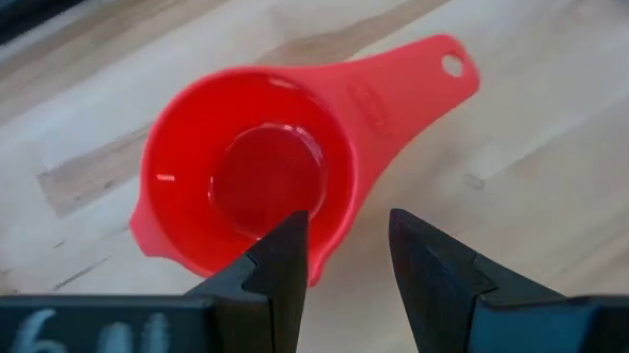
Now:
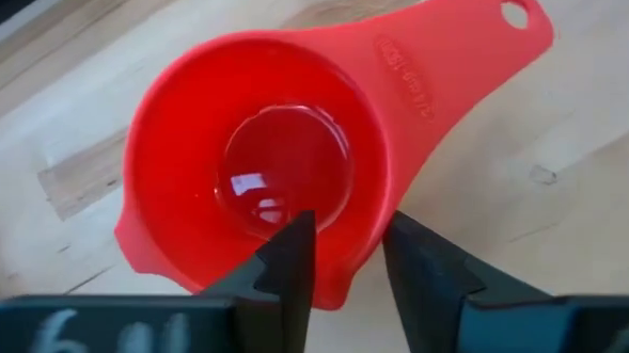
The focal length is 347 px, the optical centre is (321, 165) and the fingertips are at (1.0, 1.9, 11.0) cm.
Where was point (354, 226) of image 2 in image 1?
[326, 222]
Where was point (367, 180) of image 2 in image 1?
[336, 183]
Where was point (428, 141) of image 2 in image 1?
[386, 155]
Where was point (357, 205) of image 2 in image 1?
[329, 204]
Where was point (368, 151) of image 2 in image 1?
[339, 163]
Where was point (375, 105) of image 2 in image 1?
[345, 127]
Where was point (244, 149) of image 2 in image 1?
[236, 160]
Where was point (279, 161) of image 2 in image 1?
[265, 170]
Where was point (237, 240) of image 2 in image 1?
[227, 237]
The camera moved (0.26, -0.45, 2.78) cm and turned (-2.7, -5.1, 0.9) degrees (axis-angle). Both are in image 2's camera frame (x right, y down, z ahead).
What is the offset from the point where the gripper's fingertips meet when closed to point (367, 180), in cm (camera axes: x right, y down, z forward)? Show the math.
Same point in image 1: (336, 183)
Lens distortion: small
Without the rotation = (336, 183) rotated by (2.7, 5.1, -0.9) degrees = (367, 166)
Parallax in y = 166 - 180 = -14 px
Pixels from centre = 166 - 165 = 1 px
Depth = (focal length * move down - pixels from centre * move ahead) / parallax = (347 * (-0.45) - 1 * 2.78) / (-14) = (-156.15 - 2.78) / (-14) = -158.93 / (-14) = 11.4 cm
Right of the camera = (x - centre x) * depth / focal length = (367 - 321) * 11.4 / 347 = 1.5 cm
Down from the camera = (y - centre y) * depth / focal length = (180 - 165) * 11.4 / 347 = 0.5 cm
From the fingertips = (right, down, depth) - fingertips = (1.5, 0.5, 11.4) - (1.0, 1.9, 11.0) = (0.5, -1.4, 0.4) cm
Between the fingers? maybe
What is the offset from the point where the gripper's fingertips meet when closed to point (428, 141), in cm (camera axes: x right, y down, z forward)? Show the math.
Same point in image 1: (386, 155)
Lens distortion: small
Without the rotation = (386, 155) rotated by (2.7, 5.1, -0.9) degrees = (419, 137)
Parallax in x = 419 - 428 = -9 px, too small to triangulate
Depth ~ 9.5 cm
Right of the camera = (x - centre x) * depth / focal length = (428 - 321) * 9.5 / 347 = 2.9 cm
Down from the camera = (y - centre y) * depth / focal length = (141 - 165) * 9.5 / 347 = -0.7 cm
From the fingertips = (right, down, depth) - fingertips = (2.9, -0.7, 9.5) - (1.0, 1.9, 11.0) = (1.9, -2.6, -1.5) cm
Between the fingers? no
